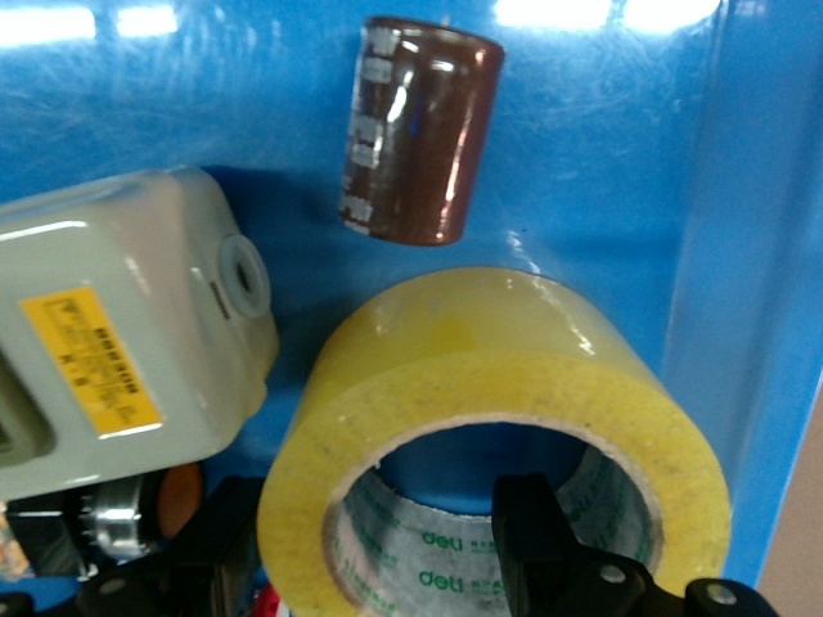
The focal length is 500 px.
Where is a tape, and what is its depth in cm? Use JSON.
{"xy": [464, 346], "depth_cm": 9.6}
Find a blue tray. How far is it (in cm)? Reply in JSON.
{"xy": [650, 179], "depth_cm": 12.8}
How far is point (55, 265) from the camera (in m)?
0.08
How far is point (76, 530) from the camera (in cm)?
13.5
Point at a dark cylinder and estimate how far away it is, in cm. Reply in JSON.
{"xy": [427, 76], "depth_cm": 9.4}
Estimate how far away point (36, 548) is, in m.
0.14
